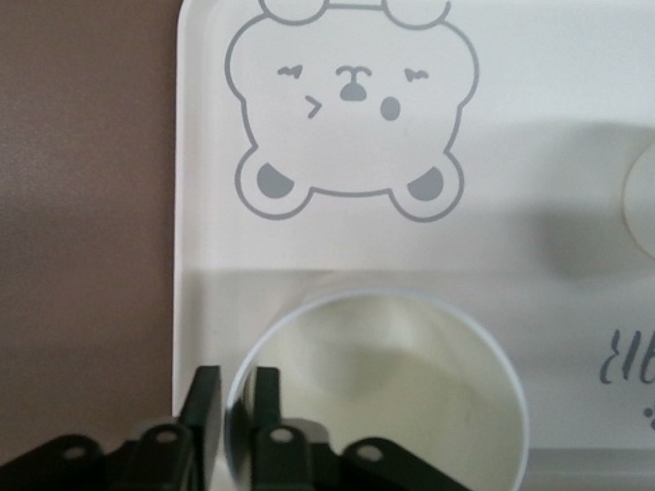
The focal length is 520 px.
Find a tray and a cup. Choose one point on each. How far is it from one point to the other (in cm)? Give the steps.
Tray: pixel (431, 123), depth: about 21.3 cm
Cup: pixel (377, 361), depth: about 20.7 cm
Offset across the image: about 9.9 cm
Depth offset = 21.3 - 20.7 = 0.6 cm
Total distance = sqrt(offset across the image^2 + depth offset^2) = sqrt(9.9^2 + 0.6^2) = 9.9 cm
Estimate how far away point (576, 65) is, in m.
0.214
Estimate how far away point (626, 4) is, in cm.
21.3
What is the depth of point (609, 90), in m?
0.215
